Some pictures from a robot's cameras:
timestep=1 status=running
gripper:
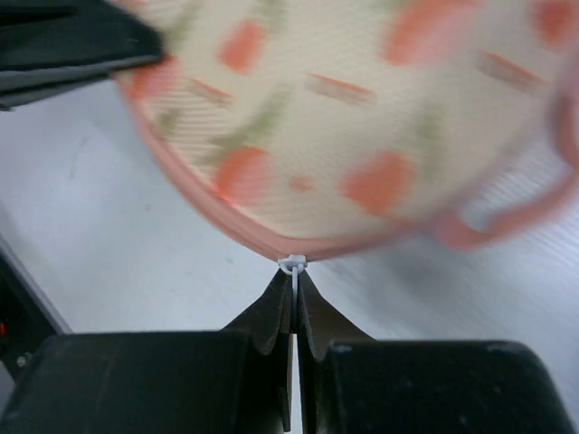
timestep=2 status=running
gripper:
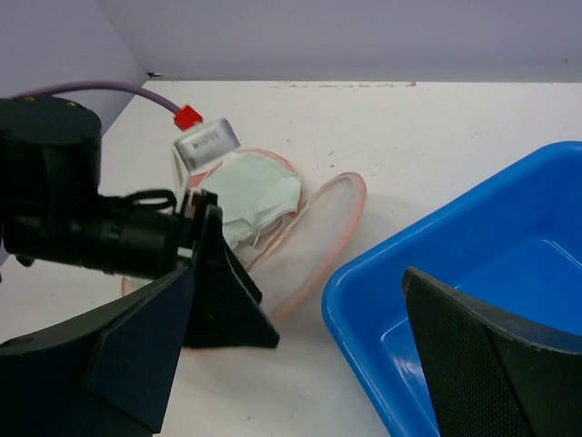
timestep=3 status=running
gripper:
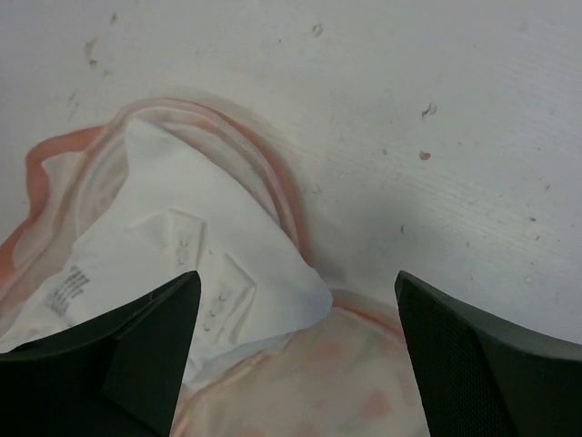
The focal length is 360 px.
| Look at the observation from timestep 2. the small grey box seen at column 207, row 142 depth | 0.257 meters. |
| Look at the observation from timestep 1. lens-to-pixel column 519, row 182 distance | 0.175 meters. |
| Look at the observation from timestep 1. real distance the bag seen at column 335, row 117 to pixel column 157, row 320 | 0.223 meters. |
